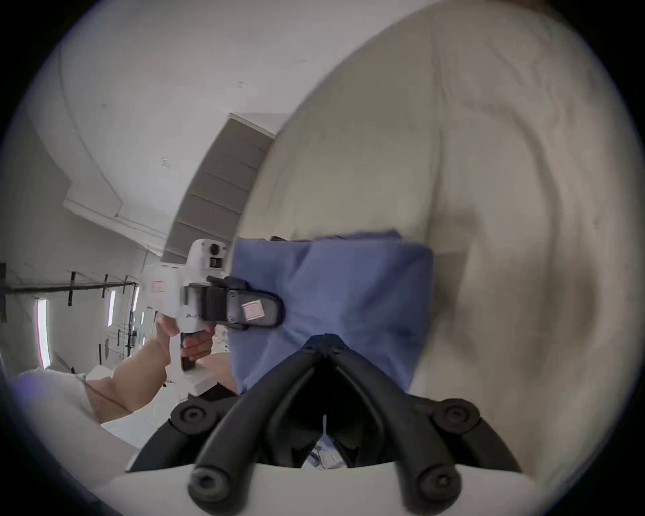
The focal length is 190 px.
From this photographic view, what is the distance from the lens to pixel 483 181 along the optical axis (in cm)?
9.8

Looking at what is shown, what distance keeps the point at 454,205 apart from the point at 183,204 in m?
1.118

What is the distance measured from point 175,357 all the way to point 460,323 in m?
0.342

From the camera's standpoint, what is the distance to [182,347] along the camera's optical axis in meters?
0.208

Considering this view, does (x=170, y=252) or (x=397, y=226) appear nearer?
(x=397, y=226)

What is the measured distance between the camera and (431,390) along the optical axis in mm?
93

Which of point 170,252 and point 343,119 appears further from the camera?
point 170,252

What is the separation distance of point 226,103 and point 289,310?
142.9 centimetres

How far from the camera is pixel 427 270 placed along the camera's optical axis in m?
0.118

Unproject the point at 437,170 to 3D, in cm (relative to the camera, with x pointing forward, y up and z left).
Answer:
(13.2, 7.5, -9.8)

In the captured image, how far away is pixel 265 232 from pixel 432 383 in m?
0.458

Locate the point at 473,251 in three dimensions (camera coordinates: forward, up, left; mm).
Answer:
(99, 5, -98)

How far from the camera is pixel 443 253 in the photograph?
0.381 feet

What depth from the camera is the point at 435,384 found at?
3.66 inches

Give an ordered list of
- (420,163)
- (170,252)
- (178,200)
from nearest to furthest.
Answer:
1. (420,163)
2. (170,252)
3. (178,200)

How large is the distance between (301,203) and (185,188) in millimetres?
2702

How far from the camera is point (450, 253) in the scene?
0.112 metres

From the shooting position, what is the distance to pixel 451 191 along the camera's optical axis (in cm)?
11.9

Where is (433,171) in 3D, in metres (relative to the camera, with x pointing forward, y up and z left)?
(0.136, 0.075, -0.096)

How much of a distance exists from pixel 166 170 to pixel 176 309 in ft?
8.353

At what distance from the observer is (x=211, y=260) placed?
0.730ft

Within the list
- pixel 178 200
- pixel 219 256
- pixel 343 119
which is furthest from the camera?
pixel 178 200

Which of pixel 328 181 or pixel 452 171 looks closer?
pixel 452 171
